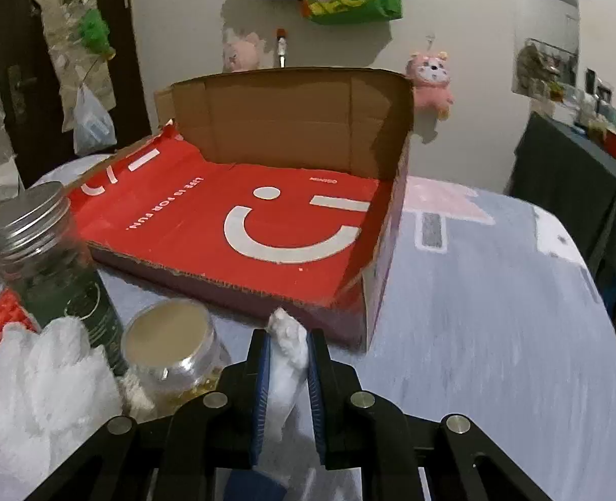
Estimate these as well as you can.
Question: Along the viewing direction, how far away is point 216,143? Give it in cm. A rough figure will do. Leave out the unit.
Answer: 44

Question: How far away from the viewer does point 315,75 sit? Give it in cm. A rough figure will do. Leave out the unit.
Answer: 34

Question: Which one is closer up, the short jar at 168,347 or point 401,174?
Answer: short jar at 168,347

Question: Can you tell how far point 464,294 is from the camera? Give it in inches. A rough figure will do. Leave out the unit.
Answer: 9

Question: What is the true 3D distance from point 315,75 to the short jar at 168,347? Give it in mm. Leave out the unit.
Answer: 345

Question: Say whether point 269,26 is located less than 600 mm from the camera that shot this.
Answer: nope

